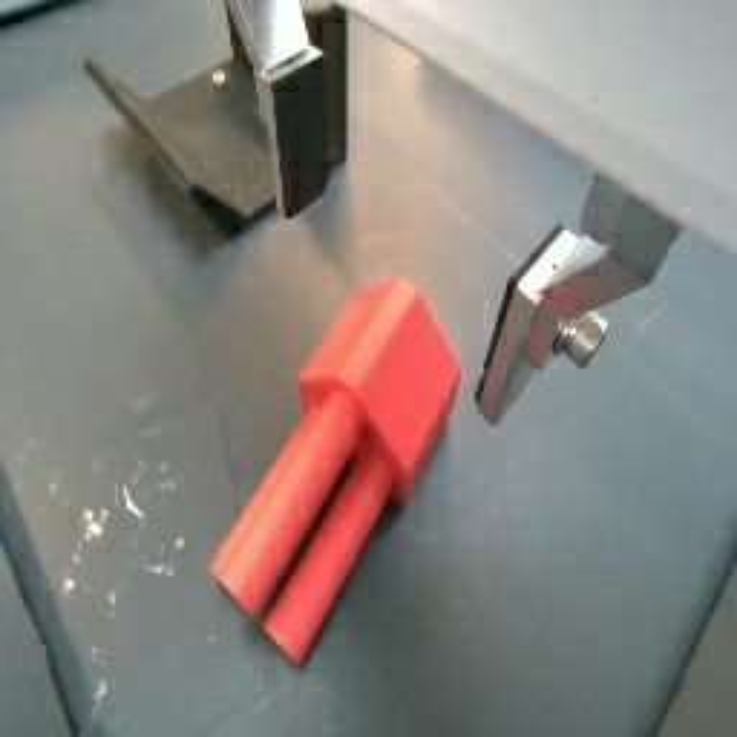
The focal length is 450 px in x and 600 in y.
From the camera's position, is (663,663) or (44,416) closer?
(663,663)

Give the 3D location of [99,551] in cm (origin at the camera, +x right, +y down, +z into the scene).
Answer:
(-10.1, 5.3, 17.4)

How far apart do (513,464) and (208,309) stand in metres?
0.16

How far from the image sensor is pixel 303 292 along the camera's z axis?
23.7 centimetres

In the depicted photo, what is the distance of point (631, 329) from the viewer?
9.16 inches

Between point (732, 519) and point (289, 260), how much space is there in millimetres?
224

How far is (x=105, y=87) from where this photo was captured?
0.837 ft

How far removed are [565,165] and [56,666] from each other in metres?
0.33

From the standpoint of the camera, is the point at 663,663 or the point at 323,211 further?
the point at 323,211

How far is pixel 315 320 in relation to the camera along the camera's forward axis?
0.751 ft

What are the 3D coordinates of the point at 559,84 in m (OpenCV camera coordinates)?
(0.029, -0.031, 0.065)

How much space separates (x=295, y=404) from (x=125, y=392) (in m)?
0.08

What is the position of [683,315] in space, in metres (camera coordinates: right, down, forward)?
(0.173, -0.023, 0.238)

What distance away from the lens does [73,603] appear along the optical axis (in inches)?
6.51

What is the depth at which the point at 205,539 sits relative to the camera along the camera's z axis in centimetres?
17.7

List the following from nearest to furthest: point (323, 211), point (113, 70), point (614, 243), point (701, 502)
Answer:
point (614, 243) → point (701, 502) → point (323, 211) → point (113, 70)

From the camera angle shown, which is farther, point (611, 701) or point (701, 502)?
point (701, 502)

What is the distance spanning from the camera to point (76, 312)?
228 millimetres

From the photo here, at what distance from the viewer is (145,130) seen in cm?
23.6

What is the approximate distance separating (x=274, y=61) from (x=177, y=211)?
0.15 metres

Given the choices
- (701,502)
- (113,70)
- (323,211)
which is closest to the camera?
(701,502)

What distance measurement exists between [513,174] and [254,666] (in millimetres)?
256

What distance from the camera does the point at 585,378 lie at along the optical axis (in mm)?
218
